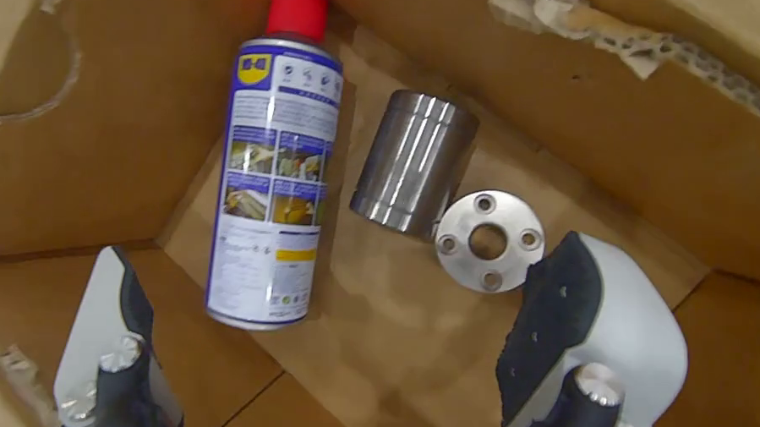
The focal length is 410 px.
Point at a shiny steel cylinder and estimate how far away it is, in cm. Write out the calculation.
Location: (423, 143)
Edge pixels: (390, 228), (440, 99)
Size in the image = sqrt((440 - 390)**2 + (228 - 99)**2) = 138 px
True size ~ 7.1 cm
Distance from the camera = focal length * true size / size in the image = 410 * 7.1 / 138 = 21.1 cm
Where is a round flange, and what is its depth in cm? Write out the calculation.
Location: (505, 211)
Edge pixels: (457, 281), (521, 200)
Size in the image = sqrt((521 - 457)**2 + (281 - 200)**2) = 103 px
True size ~ 5.7 cm
Distance from the camera = focal length * true size / size in the image = 410 * 5.7 / 103 = 22.7 cm
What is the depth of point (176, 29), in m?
0.22
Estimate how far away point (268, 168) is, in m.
0.21
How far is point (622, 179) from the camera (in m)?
0.18
